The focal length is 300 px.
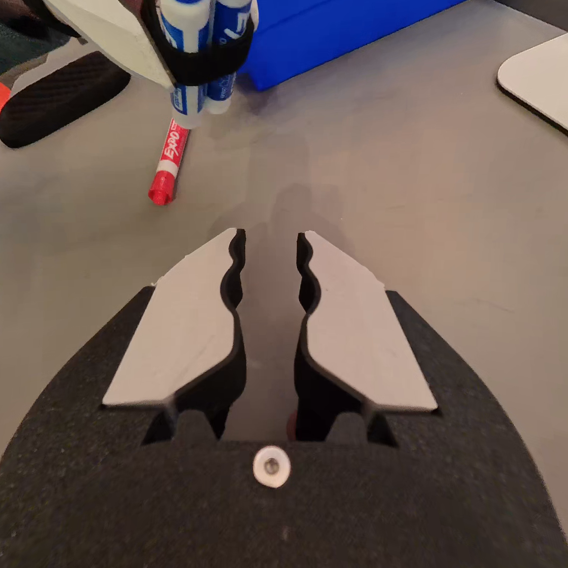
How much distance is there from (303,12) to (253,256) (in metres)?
0.215

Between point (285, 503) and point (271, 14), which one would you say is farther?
point (271, 14)

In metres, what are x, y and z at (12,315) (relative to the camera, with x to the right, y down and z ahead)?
(-0.213, 0.024, 0.228)

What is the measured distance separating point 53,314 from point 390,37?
38.5 centimetres

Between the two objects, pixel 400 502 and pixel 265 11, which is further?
pixel 265 11

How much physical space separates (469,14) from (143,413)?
0.399 m

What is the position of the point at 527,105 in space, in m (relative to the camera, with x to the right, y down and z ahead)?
(0.169, -0.125, 0.208)

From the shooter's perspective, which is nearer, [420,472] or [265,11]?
[420,472]

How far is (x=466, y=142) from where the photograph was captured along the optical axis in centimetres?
20.6

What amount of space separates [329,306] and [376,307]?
0.014 metres

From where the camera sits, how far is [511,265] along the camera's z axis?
166mm

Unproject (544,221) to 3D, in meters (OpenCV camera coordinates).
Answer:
(0.144, -0.036, 0.171)

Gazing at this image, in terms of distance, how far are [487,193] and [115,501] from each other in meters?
0.223

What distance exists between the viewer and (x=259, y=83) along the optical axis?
0.277m

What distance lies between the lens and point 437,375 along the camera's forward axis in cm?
7.2

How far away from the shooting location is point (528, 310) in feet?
0.509

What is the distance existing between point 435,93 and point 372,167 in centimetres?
8.8

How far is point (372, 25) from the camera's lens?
0.870 feet

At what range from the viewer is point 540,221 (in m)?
0.172

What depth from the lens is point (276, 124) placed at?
26.0cm

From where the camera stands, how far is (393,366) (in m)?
0.074
